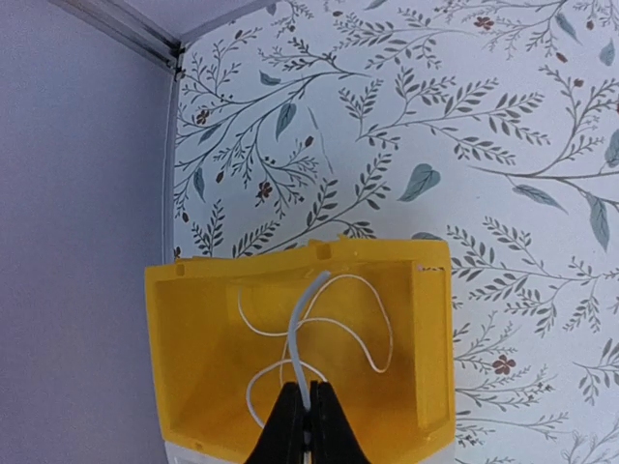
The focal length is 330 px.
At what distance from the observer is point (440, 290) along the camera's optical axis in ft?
0.54

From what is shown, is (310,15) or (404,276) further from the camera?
(310,15)

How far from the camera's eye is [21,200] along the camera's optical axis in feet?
0.66

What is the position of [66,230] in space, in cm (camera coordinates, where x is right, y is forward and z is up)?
(-21.6, 24.2, -0.3)

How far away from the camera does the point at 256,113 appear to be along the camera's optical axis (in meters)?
0.27

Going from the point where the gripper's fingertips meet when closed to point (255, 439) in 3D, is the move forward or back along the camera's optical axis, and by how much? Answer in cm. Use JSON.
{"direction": "forward", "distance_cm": 7.3}

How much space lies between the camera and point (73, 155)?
25.4cm

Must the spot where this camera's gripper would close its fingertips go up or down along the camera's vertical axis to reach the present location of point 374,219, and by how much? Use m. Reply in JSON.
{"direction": "up", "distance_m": 0.057}

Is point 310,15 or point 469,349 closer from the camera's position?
point 469,349

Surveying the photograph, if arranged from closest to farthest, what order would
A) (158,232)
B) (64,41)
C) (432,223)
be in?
(432,223) < (64,41) < (158,232)

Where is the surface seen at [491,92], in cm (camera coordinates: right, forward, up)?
(13.0, 19.3, 9.5)

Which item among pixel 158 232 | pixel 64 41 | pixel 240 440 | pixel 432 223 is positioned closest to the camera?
pixel 240 440

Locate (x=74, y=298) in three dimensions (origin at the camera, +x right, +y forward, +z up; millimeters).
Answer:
(-209, 242, -64)

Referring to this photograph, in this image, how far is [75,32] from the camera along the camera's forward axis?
0.24 meters

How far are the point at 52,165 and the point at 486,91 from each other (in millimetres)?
358

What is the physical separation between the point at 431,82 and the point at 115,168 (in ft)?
1.00

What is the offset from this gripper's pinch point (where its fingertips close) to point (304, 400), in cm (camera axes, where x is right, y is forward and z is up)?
(-0.1, -0.8, 0.2)

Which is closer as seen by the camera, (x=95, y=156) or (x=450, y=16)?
(x=450, y=16)

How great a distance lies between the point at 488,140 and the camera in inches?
7.57

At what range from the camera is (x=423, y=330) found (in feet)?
0.52

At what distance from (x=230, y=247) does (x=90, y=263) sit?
143mm

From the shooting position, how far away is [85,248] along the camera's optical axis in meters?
0.26

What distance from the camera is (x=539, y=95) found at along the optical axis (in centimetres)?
17.9

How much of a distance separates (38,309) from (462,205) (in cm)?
33.5

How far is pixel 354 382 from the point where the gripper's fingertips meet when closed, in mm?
131

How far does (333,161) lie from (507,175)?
0.402 ft

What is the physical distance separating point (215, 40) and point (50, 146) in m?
0.20
